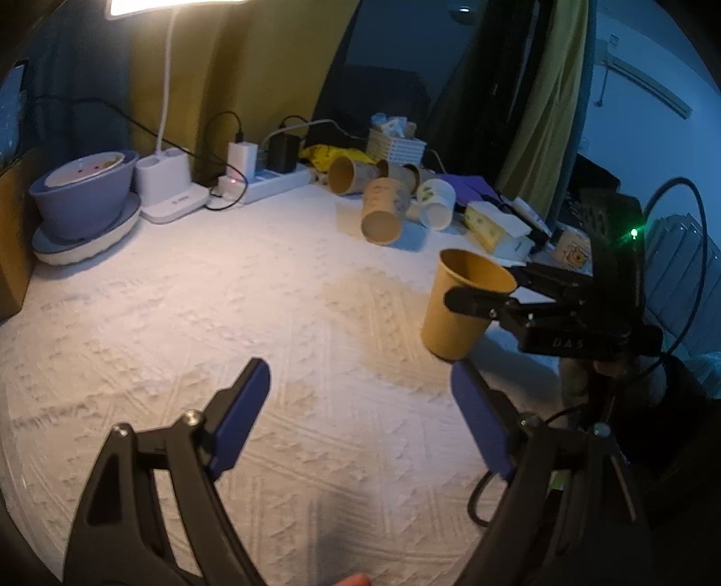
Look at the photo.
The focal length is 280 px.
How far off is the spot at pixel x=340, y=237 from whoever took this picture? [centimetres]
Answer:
Around 35.2 cm
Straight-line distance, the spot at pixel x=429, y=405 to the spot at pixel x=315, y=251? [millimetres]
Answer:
Around 207 mm
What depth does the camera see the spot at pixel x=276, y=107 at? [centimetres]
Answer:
Around 37.8 cm
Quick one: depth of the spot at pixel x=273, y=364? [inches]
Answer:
Around 7.4 in
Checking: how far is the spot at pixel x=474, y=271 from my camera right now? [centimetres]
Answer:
Around 23.2 cm
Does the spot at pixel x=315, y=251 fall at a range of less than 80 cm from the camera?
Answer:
Yes
